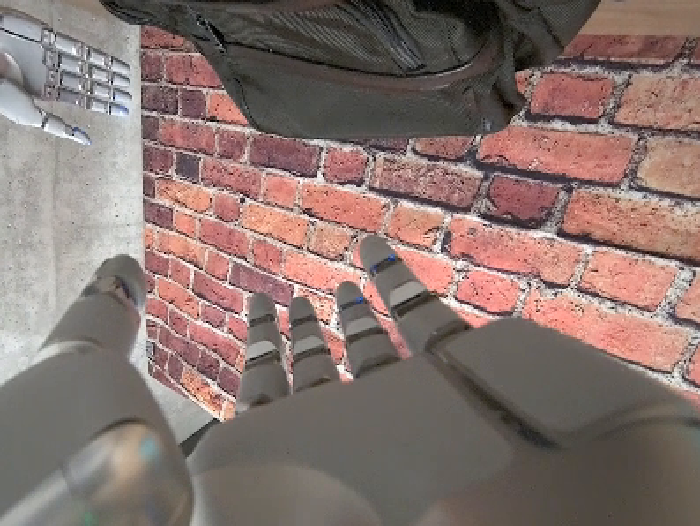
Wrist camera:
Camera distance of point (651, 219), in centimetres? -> approximately 61.8 cm
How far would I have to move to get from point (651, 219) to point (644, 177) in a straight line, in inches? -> approximately 2.0 in
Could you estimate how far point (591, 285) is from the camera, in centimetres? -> approximately 64.7 cm
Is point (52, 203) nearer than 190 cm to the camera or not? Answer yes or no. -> yes
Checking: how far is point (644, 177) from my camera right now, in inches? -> approximately 24.4 in
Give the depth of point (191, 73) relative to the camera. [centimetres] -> approximately 89.4 cm
